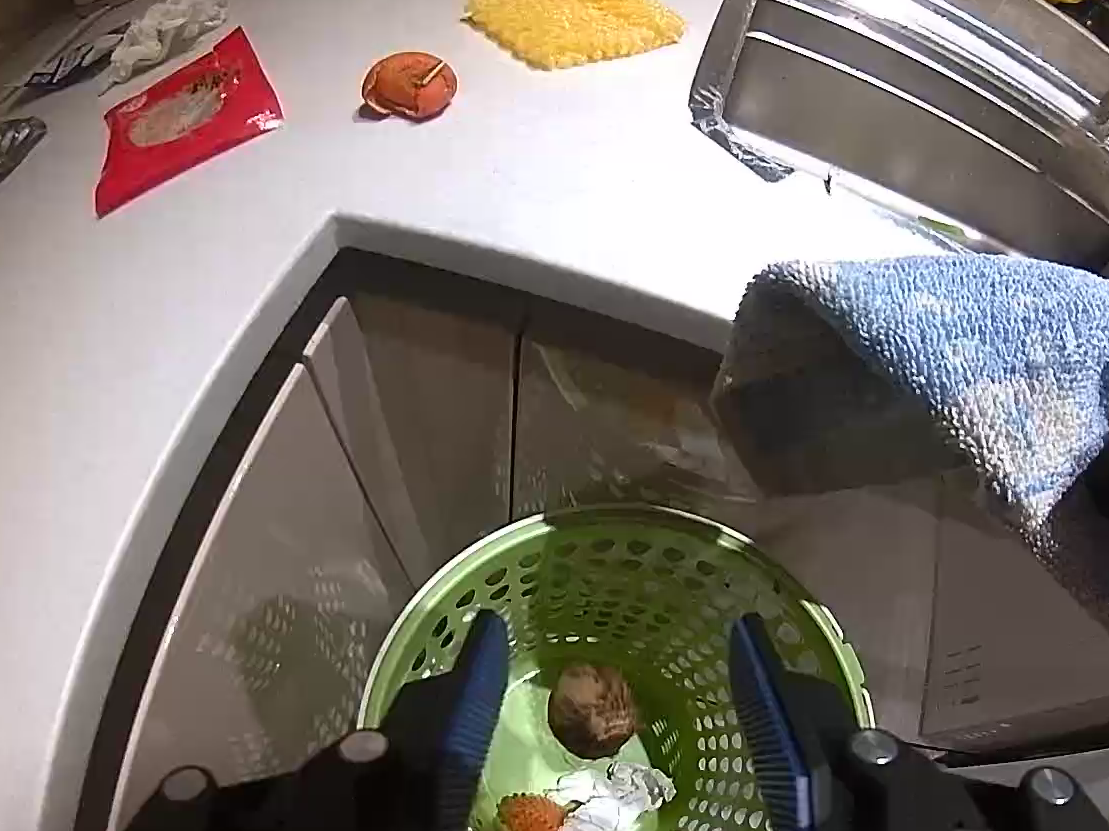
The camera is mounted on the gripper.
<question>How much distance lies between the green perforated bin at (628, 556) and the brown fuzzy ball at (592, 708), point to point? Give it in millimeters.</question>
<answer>203 mm</answer>
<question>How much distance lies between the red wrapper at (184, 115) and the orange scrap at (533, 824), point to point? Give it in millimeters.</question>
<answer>534 mm</answer>
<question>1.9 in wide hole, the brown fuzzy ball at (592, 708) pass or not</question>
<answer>no</answer>
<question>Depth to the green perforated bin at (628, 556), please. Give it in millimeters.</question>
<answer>362 mm</answer>
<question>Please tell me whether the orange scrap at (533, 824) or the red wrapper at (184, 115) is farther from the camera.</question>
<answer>the orange scrap</answer>
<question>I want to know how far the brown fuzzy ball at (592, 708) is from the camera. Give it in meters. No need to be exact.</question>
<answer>0.50 m</answer>
